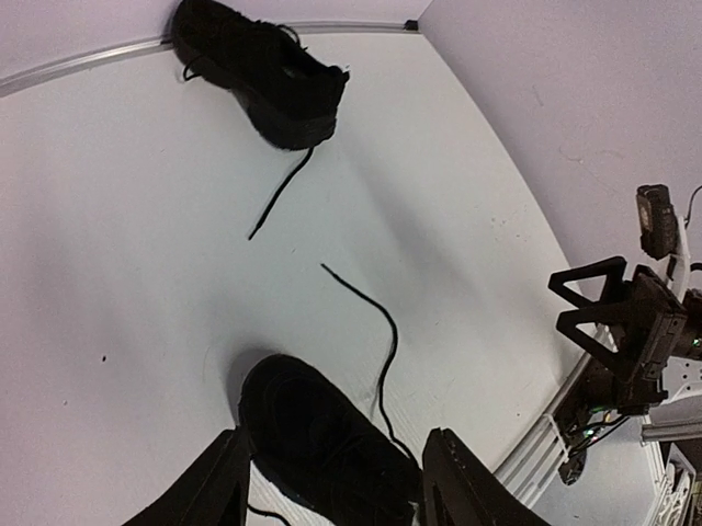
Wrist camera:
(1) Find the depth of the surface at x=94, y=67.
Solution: approximately 14.4 inches
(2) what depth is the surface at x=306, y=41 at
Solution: approximately 20.9 inches
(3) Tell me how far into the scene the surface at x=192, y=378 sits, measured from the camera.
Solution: approximately 12.4 inches
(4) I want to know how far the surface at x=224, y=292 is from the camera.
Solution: approximately 14.0 inches
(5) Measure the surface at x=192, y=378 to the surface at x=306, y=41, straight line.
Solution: approximately 20.3 inches
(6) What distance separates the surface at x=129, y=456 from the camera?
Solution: approximately 10.4 inches
